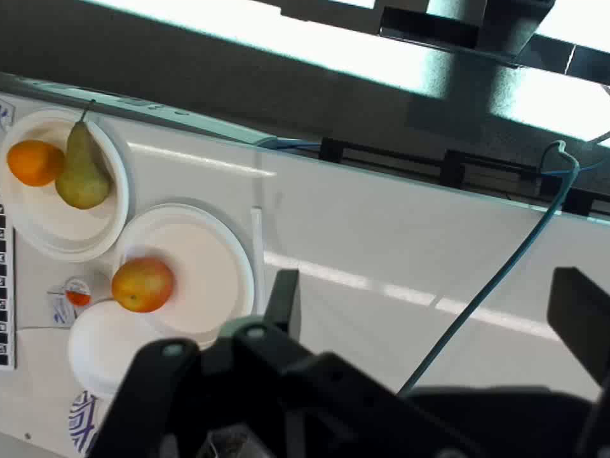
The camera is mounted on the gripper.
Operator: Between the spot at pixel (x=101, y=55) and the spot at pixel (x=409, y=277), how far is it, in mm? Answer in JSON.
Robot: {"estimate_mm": 1250}
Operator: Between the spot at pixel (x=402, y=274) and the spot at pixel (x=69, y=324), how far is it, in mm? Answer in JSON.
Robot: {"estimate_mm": 483}
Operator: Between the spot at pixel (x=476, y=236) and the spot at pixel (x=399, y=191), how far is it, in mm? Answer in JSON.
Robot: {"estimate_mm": 94}
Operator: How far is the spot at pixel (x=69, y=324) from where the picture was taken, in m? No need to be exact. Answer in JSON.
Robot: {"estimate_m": 0.69}
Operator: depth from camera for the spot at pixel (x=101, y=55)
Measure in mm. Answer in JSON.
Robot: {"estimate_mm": 1393}
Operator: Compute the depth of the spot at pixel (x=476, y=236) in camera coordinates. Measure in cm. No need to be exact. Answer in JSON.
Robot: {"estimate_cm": 48}
